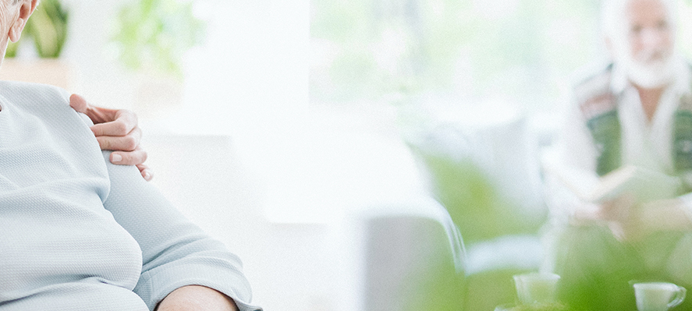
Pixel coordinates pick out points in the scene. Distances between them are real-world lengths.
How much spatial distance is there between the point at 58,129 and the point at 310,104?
129 inches

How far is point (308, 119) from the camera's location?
4.80 meters

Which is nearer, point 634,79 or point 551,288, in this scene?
point 551,288

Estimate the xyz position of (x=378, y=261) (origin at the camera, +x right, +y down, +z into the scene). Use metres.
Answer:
(0.09, 0.31, 3.13)

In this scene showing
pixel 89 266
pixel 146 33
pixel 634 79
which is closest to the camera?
pixel 634 79

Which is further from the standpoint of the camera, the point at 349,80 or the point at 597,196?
the point at 349,80

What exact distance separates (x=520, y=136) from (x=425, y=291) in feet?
0.18

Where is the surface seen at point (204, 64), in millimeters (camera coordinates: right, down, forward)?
(-604, -390, 4471)

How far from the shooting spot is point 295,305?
444 cm

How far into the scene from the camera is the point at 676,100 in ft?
1.84

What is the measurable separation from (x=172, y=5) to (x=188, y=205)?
0.84m

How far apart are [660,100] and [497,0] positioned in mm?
4636

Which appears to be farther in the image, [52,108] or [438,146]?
[52,108]

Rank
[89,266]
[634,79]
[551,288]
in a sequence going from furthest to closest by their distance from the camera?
[89,266] → [634,79] → [551,288]

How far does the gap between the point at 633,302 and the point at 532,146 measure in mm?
48

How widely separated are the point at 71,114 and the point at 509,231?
141cm

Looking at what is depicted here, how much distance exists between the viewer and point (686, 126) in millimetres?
455

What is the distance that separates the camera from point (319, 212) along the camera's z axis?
14.6ft

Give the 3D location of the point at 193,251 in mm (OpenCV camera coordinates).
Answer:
(-230, 145, 1571)

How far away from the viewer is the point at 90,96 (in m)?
4.44

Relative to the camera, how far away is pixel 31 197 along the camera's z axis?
1.40 meters

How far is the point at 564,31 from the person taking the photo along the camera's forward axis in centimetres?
520

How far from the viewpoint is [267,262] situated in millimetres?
4381
